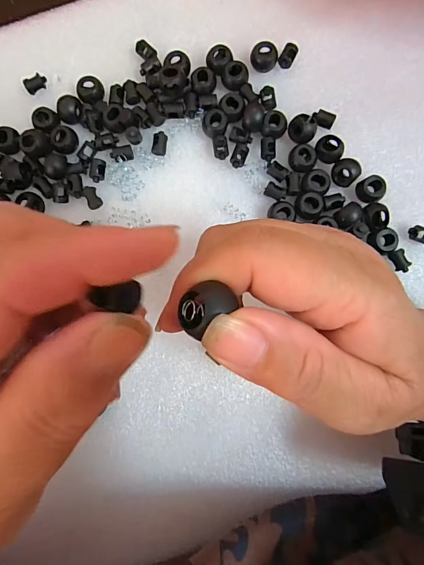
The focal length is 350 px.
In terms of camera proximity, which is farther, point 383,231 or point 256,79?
point 256,79

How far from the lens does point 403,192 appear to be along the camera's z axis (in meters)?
0.23

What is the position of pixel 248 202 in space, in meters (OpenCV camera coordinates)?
(0.024, -0.053, 0.234)

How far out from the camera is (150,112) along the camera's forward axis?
0.769ft

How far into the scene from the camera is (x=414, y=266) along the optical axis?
23.1cm

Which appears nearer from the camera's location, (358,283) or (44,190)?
(358,283)

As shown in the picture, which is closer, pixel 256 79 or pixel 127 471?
pixel 127 471

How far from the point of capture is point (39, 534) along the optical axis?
0.20m

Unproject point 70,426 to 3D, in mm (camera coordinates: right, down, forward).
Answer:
(-34, 34, 83)

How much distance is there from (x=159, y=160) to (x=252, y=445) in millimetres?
196

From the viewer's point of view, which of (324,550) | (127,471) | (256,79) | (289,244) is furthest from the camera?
(256,79)

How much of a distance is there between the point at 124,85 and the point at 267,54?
9.8 cm

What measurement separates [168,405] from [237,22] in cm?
26.7

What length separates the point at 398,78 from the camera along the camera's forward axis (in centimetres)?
23.9

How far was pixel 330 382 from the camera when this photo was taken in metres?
0.10

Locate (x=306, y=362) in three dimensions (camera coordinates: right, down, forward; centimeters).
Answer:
(2.6, 2.2, 9.8)

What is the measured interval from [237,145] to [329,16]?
0.12m

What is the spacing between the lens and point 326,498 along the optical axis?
20.9 cm

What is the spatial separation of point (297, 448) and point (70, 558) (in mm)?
147

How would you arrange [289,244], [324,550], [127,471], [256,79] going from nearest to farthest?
[289,244] < [324,550] < [127,471] < [256,79]

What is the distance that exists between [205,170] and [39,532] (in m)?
0.24

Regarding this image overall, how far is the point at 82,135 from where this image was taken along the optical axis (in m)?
0.24

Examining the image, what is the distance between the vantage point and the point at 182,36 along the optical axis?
244 millimetres
